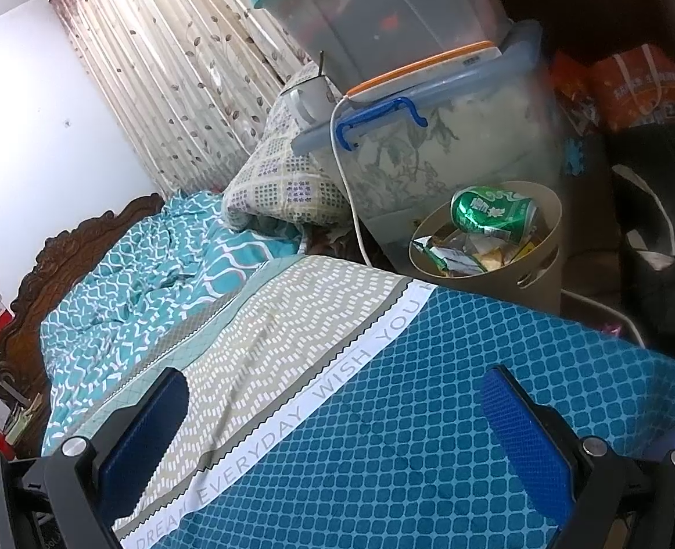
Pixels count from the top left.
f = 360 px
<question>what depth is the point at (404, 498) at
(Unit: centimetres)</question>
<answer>20.1 cm</answer>
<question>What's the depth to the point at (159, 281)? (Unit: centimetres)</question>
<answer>124.7 cm</answer>
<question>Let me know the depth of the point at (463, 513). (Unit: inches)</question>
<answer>6.8 in</answer>
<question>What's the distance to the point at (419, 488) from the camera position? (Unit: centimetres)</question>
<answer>20.3 cm</answer>
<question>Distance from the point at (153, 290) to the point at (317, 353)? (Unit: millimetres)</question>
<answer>1119 mm</answer>
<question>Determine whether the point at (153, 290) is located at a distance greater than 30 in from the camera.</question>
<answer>Yes</answer>
